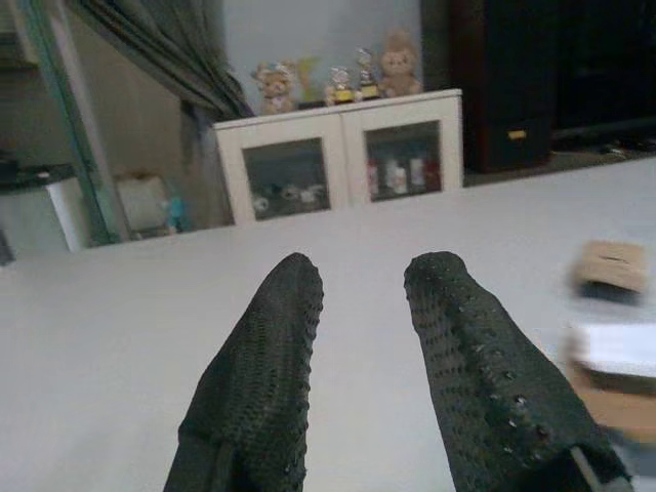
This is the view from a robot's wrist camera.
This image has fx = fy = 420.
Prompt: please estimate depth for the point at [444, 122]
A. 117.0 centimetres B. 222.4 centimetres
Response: A

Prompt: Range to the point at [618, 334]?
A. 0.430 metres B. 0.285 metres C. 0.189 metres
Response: B

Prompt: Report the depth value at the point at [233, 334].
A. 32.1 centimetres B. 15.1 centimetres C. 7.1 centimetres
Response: C

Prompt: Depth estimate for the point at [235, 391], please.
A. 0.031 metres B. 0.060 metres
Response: B

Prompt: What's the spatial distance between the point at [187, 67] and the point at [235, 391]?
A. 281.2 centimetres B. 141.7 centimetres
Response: B

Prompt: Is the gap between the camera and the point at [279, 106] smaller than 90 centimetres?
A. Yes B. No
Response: B

